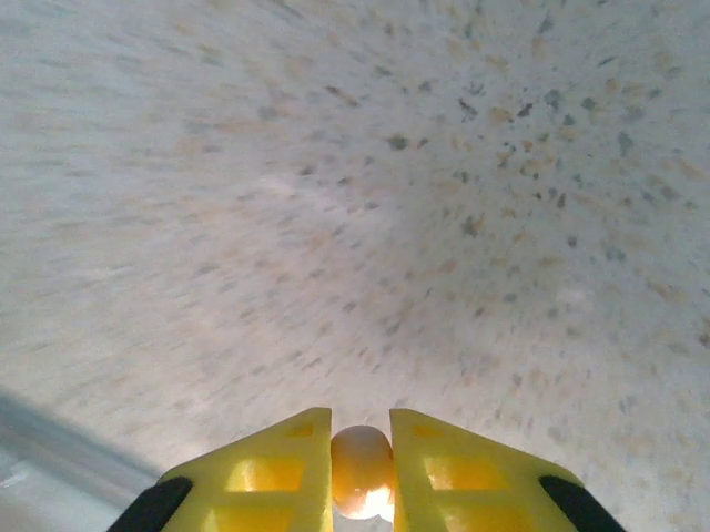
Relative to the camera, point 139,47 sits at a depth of 4 inches.
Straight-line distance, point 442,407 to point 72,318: 6 inches.
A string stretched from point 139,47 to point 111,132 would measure 1 inch.
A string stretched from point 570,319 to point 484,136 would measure 2 inches.
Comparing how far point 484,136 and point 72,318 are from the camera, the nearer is point 484,136.
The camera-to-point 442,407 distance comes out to 5 inches.
